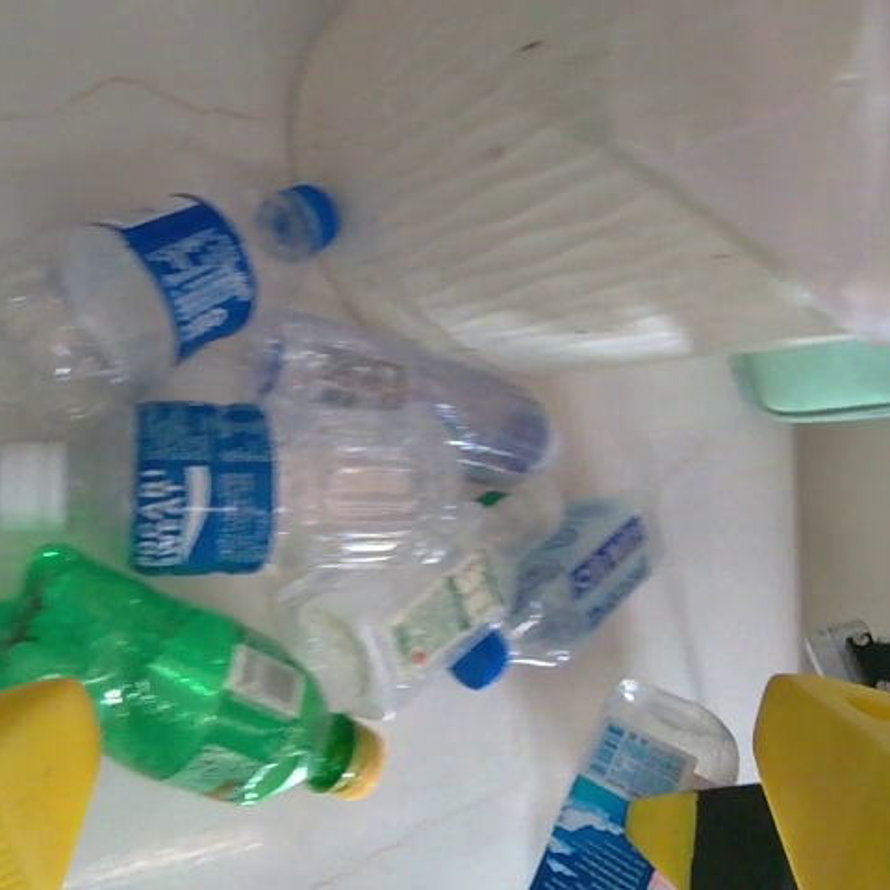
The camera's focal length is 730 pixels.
After rotating the image 360 degrees, is the Pocari bottle at <310, 360> on the right or left of the blue cap at <488, 659>?

left

Would the claim 'the blue cap at <488, 659> sits to the left of the green bottle at <212, 712> from the camera's view' be accurate?

no

If I push the green bottle at <212, 712> from its left side, will it move toward the centre or away from the centre of the photo?

toward the centre

